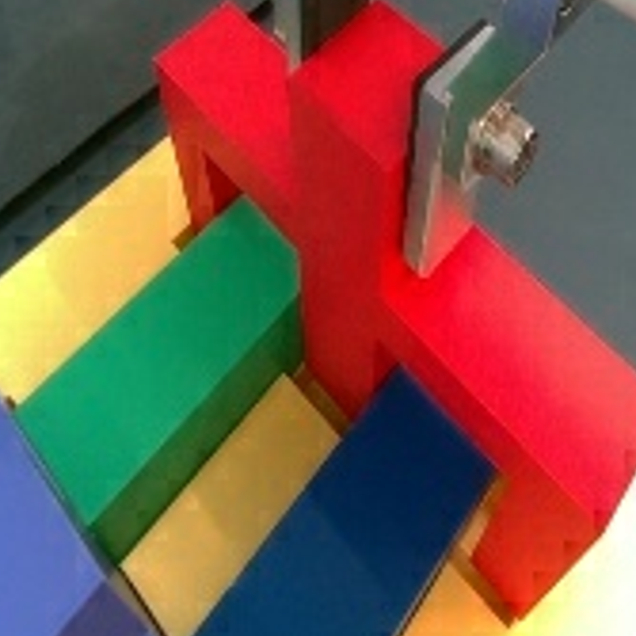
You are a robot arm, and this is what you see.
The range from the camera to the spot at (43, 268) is 22.8 cm.
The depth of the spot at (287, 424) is 20.3 cm.
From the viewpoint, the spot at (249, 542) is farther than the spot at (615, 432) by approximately 5.9 cm.
